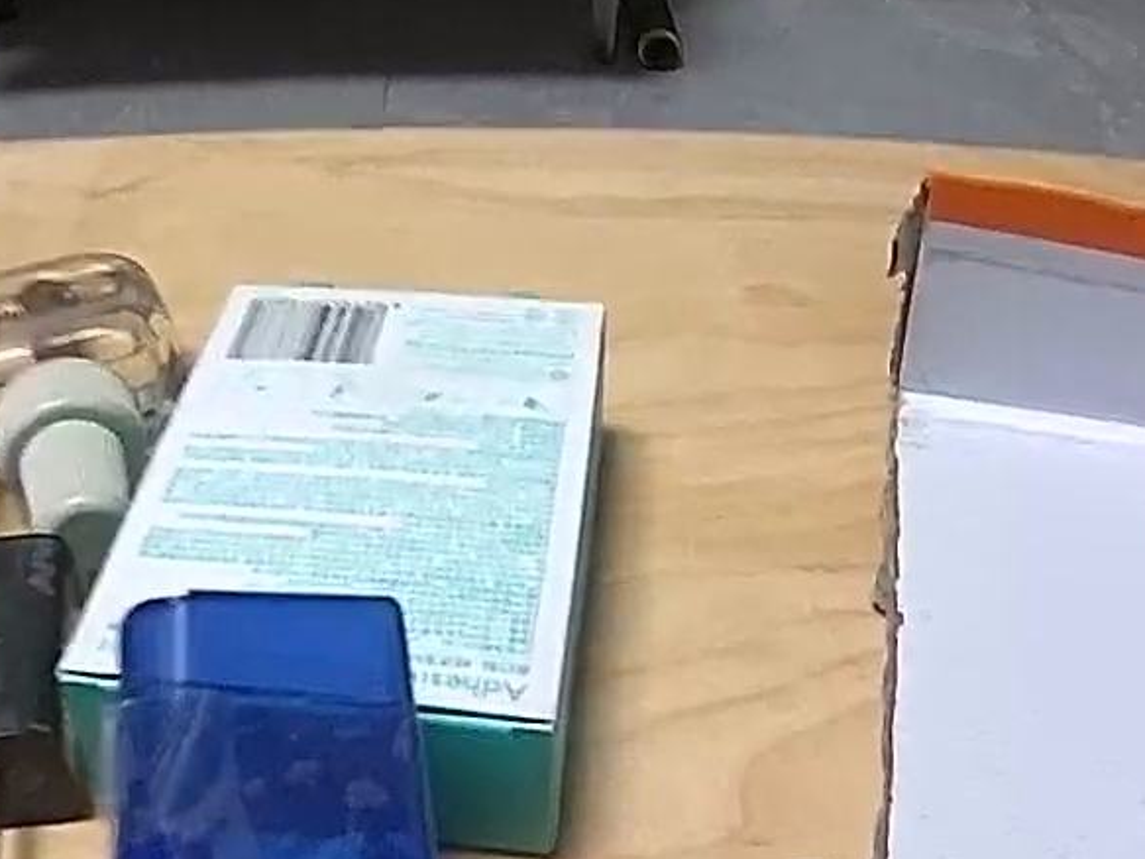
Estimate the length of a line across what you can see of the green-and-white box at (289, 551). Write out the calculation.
Physical span ≈ 6.9 cm
Edge pixels: (120, 534), (581, 581)
Apparent span = sqrt((581 - 120)^2 + (581 - 534)^2) = 463 px
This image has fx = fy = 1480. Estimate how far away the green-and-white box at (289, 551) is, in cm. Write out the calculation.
Depth = focal length * physical span / apparent span = 1480 * 6.9 / 463 = 22.1 cm
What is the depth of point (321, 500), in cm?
22.3
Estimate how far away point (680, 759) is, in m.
0.221
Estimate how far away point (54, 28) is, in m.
1.384
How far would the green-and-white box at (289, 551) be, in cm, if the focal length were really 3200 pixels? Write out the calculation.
Depth = focal length * physical span / apparent span = 3200 * 6.9 / 463 = 47.7 cm
